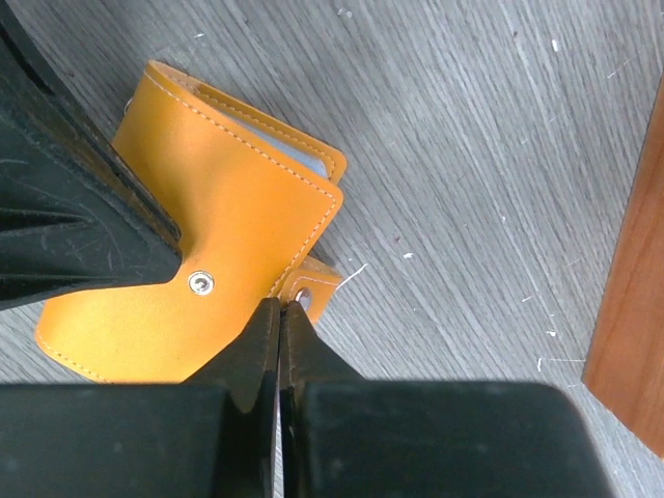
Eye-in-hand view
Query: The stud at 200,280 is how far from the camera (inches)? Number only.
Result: 5.7
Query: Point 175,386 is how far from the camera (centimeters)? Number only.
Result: 3.2
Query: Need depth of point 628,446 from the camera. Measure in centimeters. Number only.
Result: 26.5
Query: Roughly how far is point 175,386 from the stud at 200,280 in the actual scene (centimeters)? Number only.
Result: 11.7
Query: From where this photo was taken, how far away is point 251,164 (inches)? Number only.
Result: 5.2
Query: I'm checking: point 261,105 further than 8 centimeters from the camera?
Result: Yes
